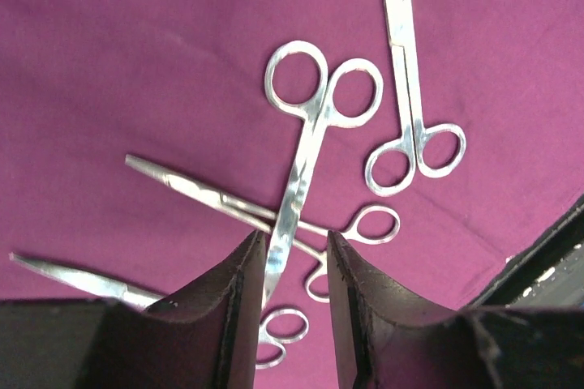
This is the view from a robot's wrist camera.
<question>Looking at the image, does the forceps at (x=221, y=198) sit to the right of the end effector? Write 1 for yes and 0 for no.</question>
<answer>0</answer>
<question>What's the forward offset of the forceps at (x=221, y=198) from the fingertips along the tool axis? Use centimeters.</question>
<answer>2.2 cm</answer>
